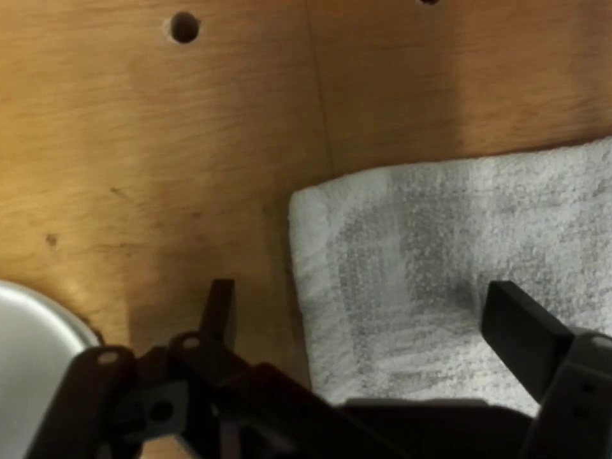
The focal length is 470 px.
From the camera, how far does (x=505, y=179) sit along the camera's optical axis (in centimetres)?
16.1

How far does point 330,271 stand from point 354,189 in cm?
2.9

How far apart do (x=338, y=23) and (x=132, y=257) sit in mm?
103

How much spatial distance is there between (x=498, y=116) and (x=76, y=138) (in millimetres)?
141

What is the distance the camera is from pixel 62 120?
0.484 ft

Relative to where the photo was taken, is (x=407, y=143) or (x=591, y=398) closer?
(x=591, y=398)

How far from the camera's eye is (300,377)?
166mm

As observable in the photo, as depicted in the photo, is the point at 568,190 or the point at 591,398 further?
the point at 568,190

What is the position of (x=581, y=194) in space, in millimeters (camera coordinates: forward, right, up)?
(164, 92, 12)

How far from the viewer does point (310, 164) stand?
0.157 metres

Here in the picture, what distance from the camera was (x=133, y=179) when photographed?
152 mm

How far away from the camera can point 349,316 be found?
16.2 centimetres

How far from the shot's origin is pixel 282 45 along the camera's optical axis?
0.152 m

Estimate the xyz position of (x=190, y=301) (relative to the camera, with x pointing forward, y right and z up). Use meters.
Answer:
(0.159, -0.040, -0.025)

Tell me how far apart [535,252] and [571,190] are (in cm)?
2.4

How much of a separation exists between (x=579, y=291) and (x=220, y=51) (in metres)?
0.145

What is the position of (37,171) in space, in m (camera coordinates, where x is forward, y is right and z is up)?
(0.149, -0.088, 0.019)

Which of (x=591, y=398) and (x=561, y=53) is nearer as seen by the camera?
(x=591, y=398)

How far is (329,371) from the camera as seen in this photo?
0.535ft

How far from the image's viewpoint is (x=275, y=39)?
15.2 cm

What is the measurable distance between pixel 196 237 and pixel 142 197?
22 millimetres
